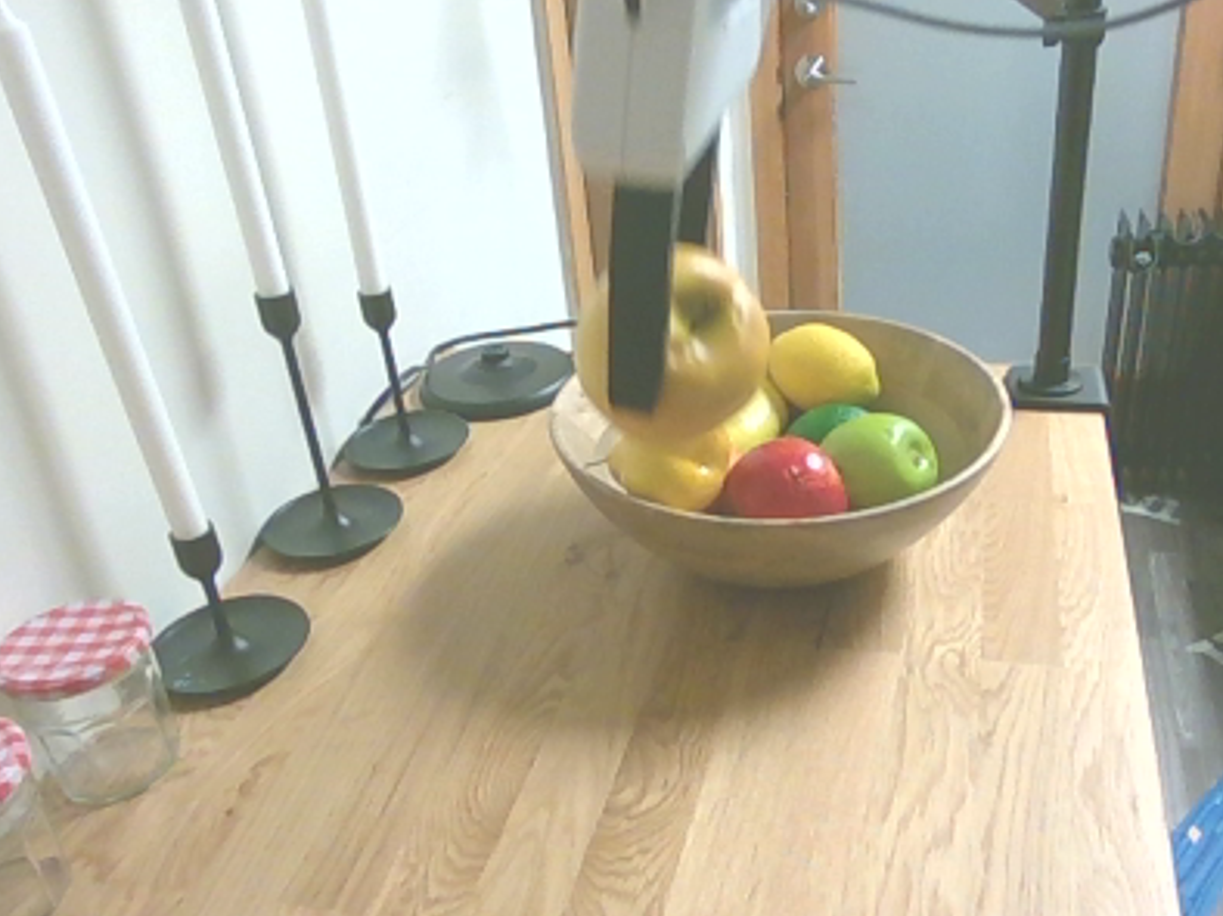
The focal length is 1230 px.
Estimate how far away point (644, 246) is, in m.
0.44
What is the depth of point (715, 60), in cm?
41.4
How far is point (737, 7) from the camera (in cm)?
44.7
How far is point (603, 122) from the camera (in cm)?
36.9
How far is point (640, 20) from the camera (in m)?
0.36
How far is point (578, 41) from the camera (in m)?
0.36
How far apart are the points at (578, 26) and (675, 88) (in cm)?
3.3
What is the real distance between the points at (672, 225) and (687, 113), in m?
0.06
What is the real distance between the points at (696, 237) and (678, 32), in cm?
16.6
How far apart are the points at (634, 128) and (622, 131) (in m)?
0.004
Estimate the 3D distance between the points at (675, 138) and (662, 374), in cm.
11.7
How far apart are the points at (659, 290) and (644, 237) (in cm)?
2.1
